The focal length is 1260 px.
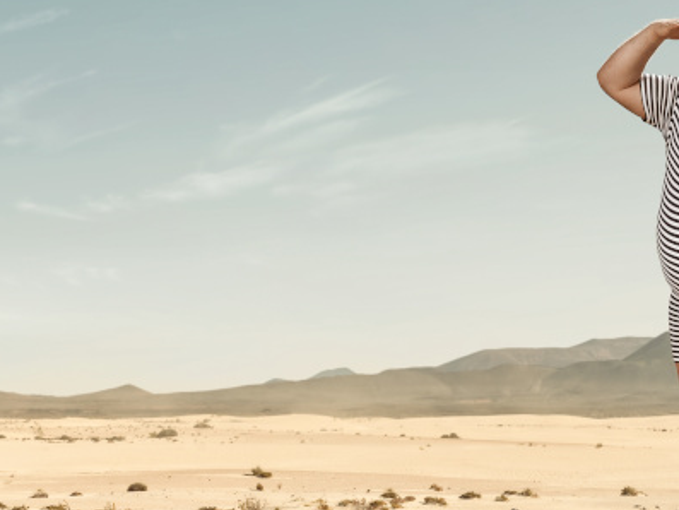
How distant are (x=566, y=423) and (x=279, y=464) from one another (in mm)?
36747

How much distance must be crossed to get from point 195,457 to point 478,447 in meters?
10.2

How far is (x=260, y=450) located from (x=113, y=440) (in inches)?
309

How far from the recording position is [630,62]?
7.50m

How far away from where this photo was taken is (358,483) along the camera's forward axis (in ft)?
84.9

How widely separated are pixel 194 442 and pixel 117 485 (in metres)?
17.4

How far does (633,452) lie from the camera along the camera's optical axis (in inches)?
1494

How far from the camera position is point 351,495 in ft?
72.0

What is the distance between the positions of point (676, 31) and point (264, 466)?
84.5 ft

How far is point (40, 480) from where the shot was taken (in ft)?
83.7

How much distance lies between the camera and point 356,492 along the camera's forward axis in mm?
23080

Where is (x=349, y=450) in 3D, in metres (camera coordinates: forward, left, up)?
(38.50, -0.28, -5.94)

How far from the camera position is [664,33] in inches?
286

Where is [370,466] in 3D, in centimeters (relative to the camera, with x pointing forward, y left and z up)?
(3228, -75, -537)

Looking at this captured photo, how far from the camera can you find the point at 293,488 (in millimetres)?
23860

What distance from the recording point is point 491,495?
22.0 meters

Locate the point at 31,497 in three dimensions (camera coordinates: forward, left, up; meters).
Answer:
(20.63, 5.09, -3.99)
